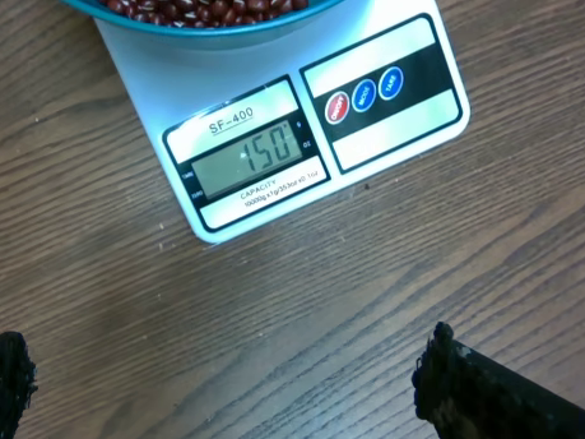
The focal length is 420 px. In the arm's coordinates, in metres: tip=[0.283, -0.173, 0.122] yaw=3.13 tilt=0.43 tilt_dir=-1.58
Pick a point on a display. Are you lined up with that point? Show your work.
Display: pixel (267, 149)
Where the gripper would land: (232, 266)
Gap right in the picture ≈ 0.016 m
Gap up in the picture ≈ 0.061 m
Picture right, in the arm's axes = (cos(yaw), sin(yaw)) = (cos(3.13), sin(3.13)) = (-1.000, 0.012)
Picture up, in the arm's axes = (-sin(yaw), cos(yaw)) = (-0.012, -1.000)
Move = gap right × picture right + gap up × picture up = 0.016 × (-1.000, 0.012) + 0.061 × (-0.012, -1.000) = (-0.017, -0.061) m
Target = tip + move = (0.283, -0.173) + (-0.017, -0.061) = (0.266, -0.234) m
Distance to move = √((-0.017)² + (-0.061)²) = 0.063 m
Lined up (within 0.02 m)? 0.063 ≥ 0.02, so no
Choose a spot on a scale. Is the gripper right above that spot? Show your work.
Scale: pixel (281, 118)
Where the gripper would land: (232, 266)
Gap right in the picture ≈ 0.023 m
Gap up in the picture ≈ 0.077 m
Picture right, in the arm's axes = (cos(yaw), sin(yaw)) = (cos(3.13), sin(3.13)) = (-1.000, 0.012)
Picture up, in the arm's axes = (-sin(yaw), cos(yaw)) = (-0.012, -1.000)
Move = gap right × picture right + gap up × picture up = 0.023 × (-1.000, 0.012) + 0.077 × (-0.012, -1.000) = (-0.024, -0.077) m
Target = tip + move = (0.283, -0.173) + (-0.024, -0.077) = (0.259, -0.250) m
Distance to move = √((-0.024)² + (-0.077)²) = 0.081 m
Lined up (within 0.02 m)? 0.081 ≥ 0.02, so no
